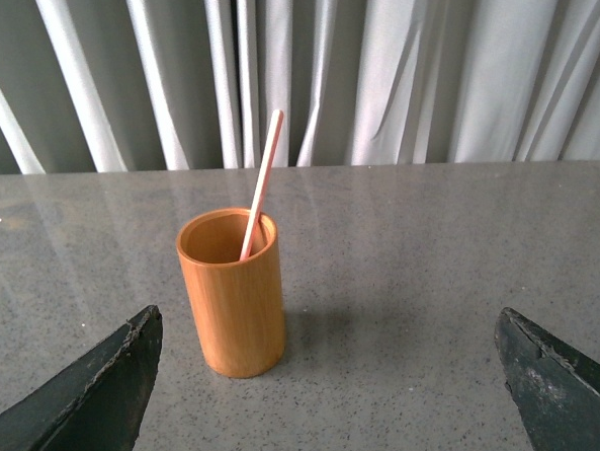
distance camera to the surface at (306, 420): 326 mm
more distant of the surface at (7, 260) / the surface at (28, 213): The surface at (28, 213)
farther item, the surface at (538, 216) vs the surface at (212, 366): The surface at (538, 216)
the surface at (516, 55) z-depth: 597 mm
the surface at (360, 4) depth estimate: 596 mm
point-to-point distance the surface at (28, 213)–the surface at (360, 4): 590 mm
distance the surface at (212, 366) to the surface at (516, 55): 599 mm
